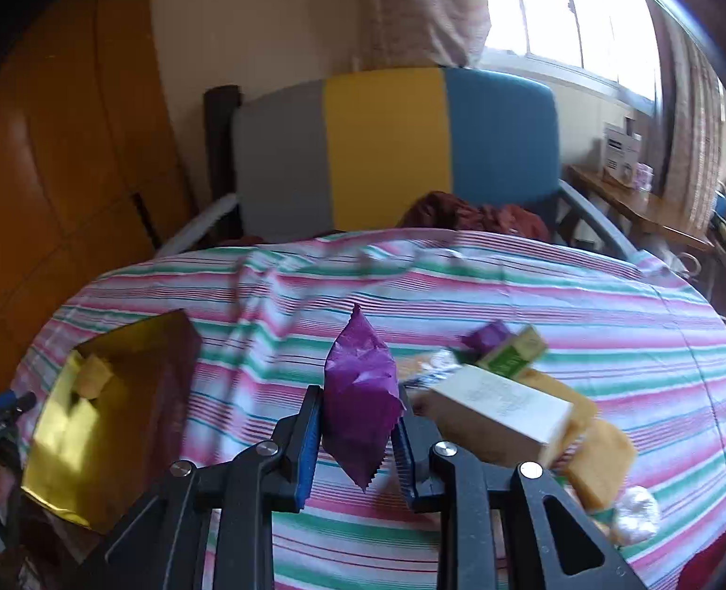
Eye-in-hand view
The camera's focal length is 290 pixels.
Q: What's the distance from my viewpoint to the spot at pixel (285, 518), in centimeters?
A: About 16.5 centimeters
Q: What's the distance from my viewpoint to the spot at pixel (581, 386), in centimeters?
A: About 22.7 centimeters
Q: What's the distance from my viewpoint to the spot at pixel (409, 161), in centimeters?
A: About 80.0 centimeters
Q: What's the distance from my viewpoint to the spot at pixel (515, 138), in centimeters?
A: About 69.7 centimeters
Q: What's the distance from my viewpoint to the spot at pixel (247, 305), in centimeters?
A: About 35.5 centimeters
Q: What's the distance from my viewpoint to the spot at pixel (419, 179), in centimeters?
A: About 81.9 centimeters
